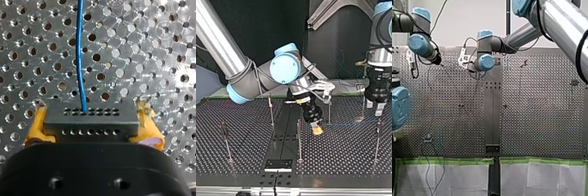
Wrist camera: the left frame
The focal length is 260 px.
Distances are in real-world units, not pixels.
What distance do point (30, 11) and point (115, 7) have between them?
82 mm

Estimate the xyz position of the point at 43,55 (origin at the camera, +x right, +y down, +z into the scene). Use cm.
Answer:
(-5.4, -4.2, 25.3)

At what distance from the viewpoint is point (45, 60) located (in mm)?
257

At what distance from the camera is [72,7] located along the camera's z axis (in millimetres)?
248

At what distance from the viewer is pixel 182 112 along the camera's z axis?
0.861 ft

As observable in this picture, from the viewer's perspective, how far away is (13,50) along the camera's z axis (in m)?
0.25

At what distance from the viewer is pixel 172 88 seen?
0.850 ft

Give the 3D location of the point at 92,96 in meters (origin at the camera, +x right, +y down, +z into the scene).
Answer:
(-0.006, -0.001, 0.259)

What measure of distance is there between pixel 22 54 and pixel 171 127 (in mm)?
166

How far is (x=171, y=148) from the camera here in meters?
0.27

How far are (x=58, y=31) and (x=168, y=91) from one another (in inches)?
4.88

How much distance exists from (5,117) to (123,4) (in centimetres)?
16.2

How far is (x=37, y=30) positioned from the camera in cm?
25.0

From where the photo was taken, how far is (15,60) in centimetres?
25.4

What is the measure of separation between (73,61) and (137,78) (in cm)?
6.6

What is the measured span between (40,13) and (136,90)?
12.0cm

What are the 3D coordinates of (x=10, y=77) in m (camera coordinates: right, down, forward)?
(-0.087, -0.020, 0.256)

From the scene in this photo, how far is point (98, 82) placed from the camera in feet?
0.84
